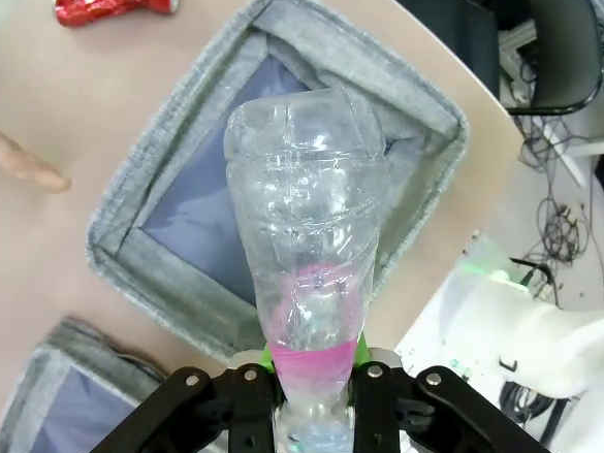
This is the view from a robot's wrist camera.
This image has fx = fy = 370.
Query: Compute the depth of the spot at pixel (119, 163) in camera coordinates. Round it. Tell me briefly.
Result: Around 32 centimeters.
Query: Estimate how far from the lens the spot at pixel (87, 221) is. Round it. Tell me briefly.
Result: 32 centimeters.
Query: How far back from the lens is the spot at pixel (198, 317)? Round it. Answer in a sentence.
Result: The camera is 33 centimeters from the spot at pixel (198, 317).
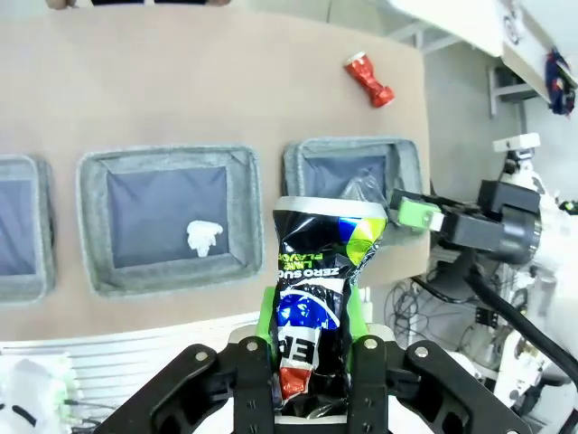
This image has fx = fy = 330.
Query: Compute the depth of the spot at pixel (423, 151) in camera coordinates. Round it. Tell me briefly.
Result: Around 78 centimeters.
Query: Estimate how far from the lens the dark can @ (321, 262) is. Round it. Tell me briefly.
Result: 12 centimeters.
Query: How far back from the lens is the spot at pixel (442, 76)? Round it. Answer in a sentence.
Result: The camera is 208 centimeters from the spot at pixel (442, 76).
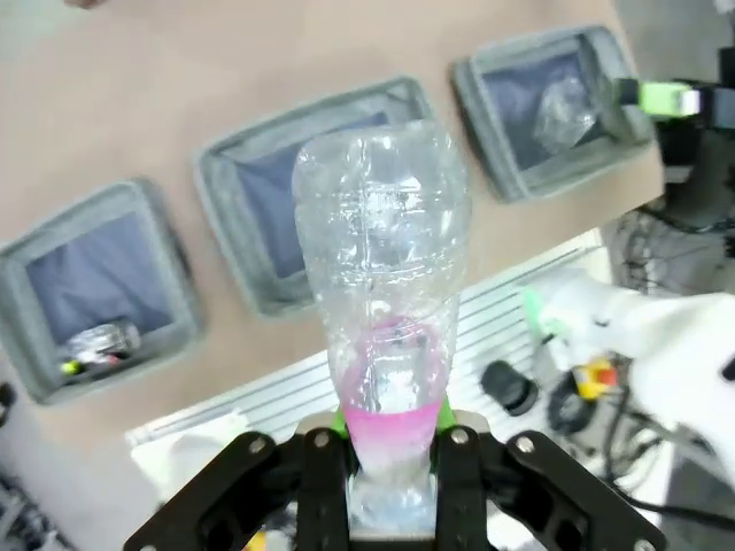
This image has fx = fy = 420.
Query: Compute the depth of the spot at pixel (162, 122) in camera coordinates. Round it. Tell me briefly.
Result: Around 47 centimeters.
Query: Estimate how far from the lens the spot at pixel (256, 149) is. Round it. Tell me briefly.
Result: 49 centimeters.
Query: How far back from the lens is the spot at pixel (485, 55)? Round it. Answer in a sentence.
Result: The camera is 49 centimeters from the spot at pixel (485, 55).
